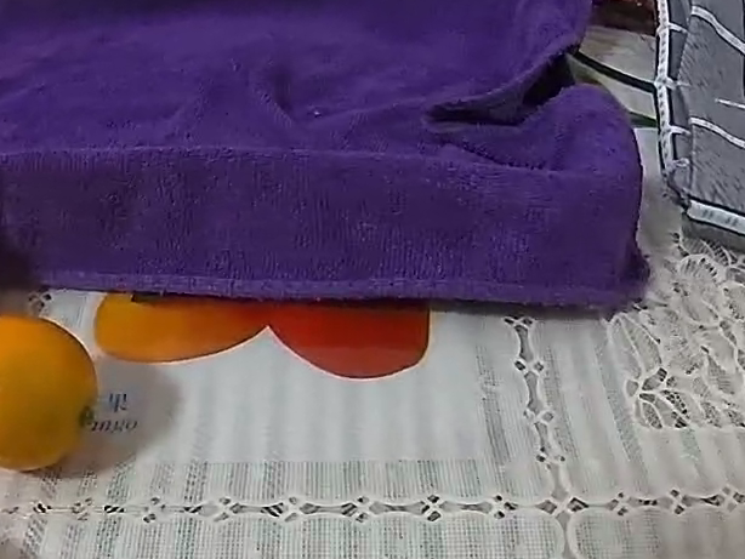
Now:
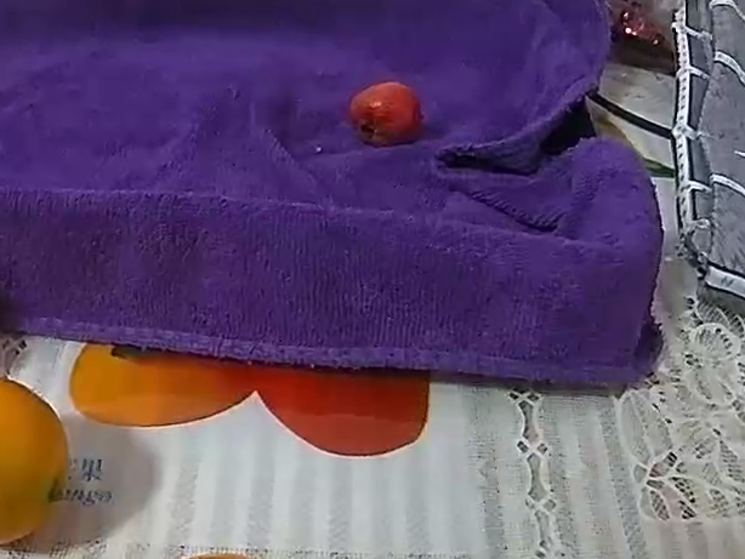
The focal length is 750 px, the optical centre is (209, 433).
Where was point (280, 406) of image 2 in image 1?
[292, 337]
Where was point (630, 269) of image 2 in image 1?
[610, 194]
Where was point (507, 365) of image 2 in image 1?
[500, 289]
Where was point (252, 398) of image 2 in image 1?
[265, 331]
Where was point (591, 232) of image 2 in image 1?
[572, 165]
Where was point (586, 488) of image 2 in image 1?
[581, 400]
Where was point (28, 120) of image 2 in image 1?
[40, 101]
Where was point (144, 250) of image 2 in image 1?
[159, 200]
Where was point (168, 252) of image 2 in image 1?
[180, 201]
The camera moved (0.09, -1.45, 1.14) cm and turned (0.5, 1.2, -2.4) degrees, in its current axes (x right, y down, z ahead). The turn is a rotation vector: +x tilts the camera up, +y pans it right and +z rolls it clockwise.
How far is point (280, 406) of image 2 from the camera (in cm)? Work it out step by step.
In image 1: (292, 337)
Lens distortion: small
With the camera's turn undone = (292, 337) rotated by (-0.5, -1.2, 2.4) degrees = (280, 347)
Parallax in y = 347 - 406 = -59 px
Pixels from centre = 347 - 433 = -86 px
Depth = (focal length · move down - pixels from centre · move ahead) / parallax = (750 · (-1.45) - (-86) · 1.14) / (-59) = (-1087.5 - (-98.04)) / (-59) = -989.46 / (-59) = 16.8 cm
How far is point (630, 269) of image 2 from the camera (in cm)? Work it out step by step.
In image 1: (610, 194)
Lens distortion: too large to triangulate
Estimated depth ≈ 13.9 cm
